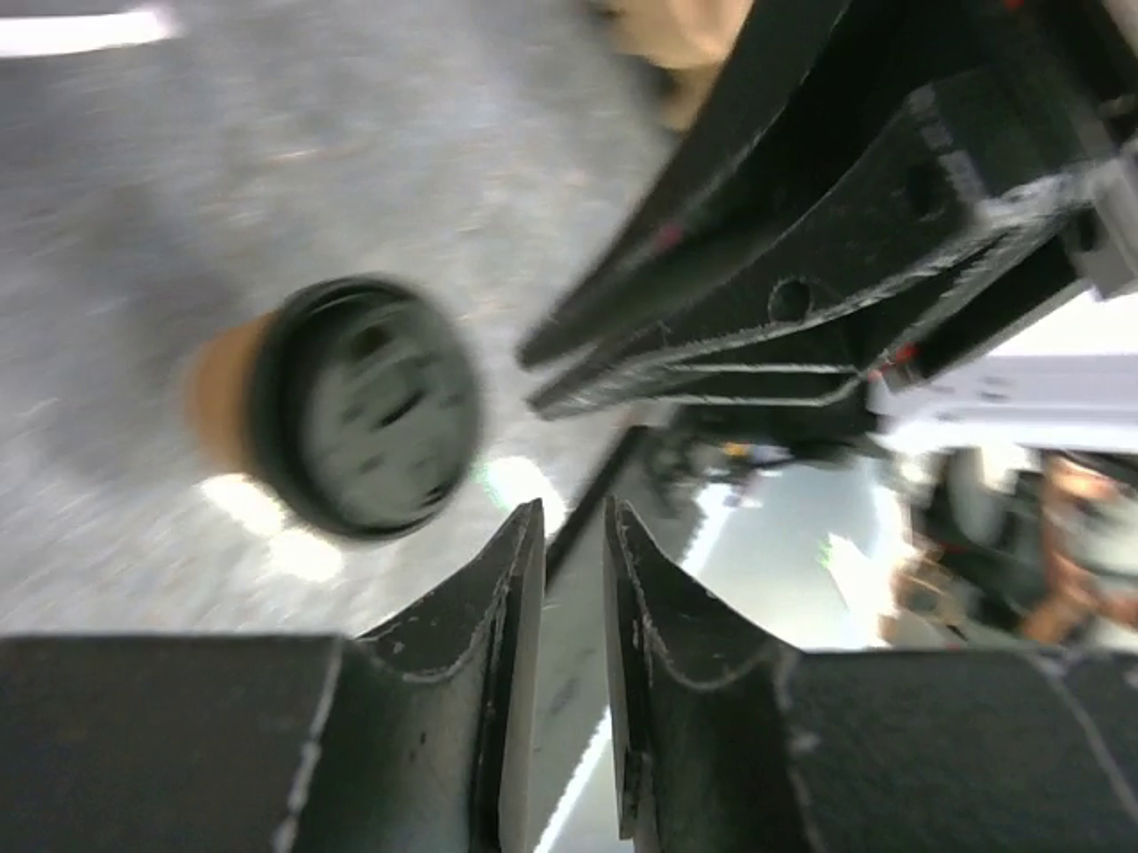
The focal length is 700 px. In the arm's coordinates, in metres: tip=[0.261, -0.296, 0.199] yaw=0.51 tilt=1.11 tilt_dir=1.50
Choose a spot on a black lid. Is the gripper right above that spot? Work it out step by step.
Black lid: pixel (365, 407)
Going straight down, the gripper lands at: (349, 485)
Error right in the picture: about 0.005 m
Error up in the picture: about 0.023 m
Picture right, in the arm's axes = (cos(yaw), sin(yaw)) = (cos(0.51), sin(0.51)) = (0.873, 0.488)
Picture up, in the arm's axes = (-sin(yaw), cos(yaw)) = (-0.488, 0.873)
Move = error right * picture right + error up * picture up = 0.005 * (0.873, 0.488) + 0.023 * (-0.488, 0.873) = (-0.007, 0.023) m
Goal = tip + move = (0.261, -0.296) + (-0.007, 0.023) = (0.254, -0.273) m
Distance to move = sqrt((-0.007)^2 + 0.023^2) = 0.024 m
Lined up (within 0.02 m)? 0.024 >= 0.02, so no
